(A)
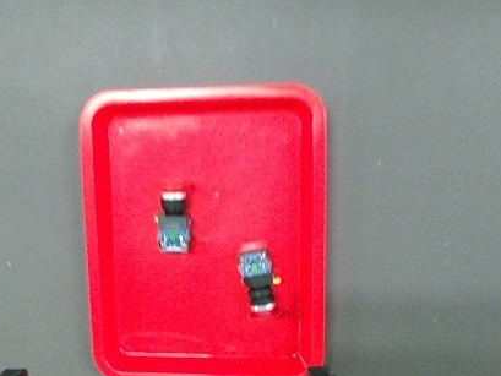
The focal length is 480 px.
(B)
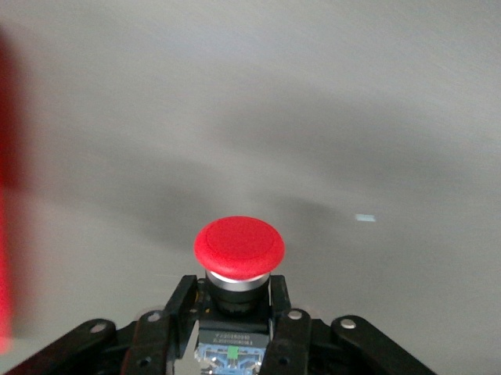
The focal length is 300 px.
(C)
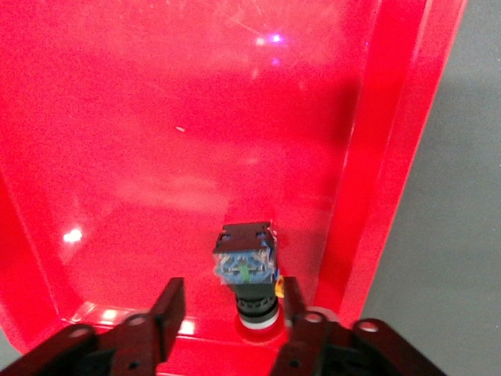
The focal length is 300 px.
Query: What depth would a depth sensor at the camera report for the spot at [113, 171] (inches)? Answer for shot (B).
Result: Seen from the camera, the spot at [113, 171] lies at a depth of 9.0 in.
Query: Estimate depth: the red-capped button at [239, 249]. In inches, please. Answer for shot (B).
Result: From where the picture was taken, the red-capped button at [239, 249] is about 4.9 in away.
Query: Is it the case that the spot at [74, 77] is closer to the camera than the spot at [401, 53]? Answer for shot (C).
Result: No.
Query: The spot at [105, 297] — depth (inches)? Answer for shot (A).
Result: The range from the camera to the spot at [105, 297] is 20.9 in.
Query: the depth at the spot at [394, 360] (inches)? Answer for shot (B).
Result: The scene depth at the spot at [394, 360] is 3.5 in.
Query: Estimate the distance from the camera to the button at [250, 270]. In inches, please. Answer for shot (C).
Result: The button at [250, 270] is at a depth of 6.8 in.
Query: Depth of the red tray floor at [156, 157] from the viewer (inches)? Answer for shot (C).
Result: Looking through the camera, the red tray floor at [156, 157] is about 7.1 in away.
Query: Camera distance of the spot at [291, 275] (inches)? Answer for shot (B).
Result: The distance from the camera to the spot at [291, 275] is 9.9 in.
